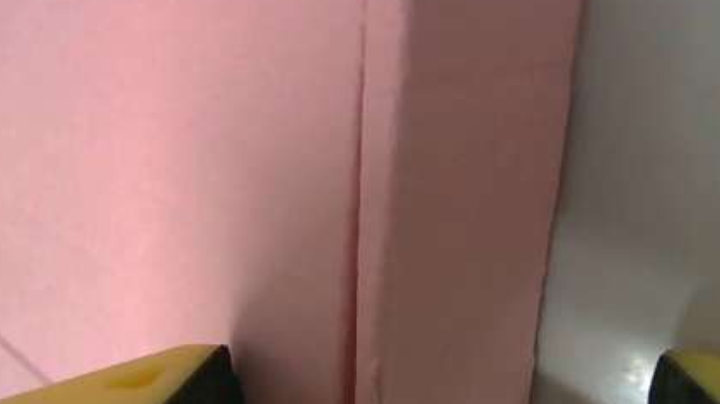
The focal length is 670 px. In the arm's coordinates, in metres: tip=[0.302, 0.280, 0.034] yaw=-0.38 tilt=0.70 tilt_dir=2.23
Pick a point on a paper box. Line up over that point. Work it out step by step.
Paper box: pixel (239, 75)
Spot straight below the gripper: (444, 379)
Offset right in the image: about -0.021 m
Offset up in the image: about 0.042 m
Image right, in the arm's axes = (cos(yaw), sin(yaw)) = (cos(-0.38), sin(-0.38)) = (0.929, -0.371)
Image up, in the arm's axes = (-sin(yaw), cos(yaw)) = (0.371, 0.929)
Move = offset right * image right + offset up * image up = -0.021 * (0.929, -0.371) + 0.042 * (0.371, 0.929) = (-0.004, 0.047) m
New position = tip + move = (0.302, 0.280) + (-0.004, 0.047) = (0.298, 0.327) m
Length of the move = sqrt((-0.004)^2 + 0.047^2) = 0.047 m
Lined up already (within 0.02 m)? 0.047 >= 0.02, so no
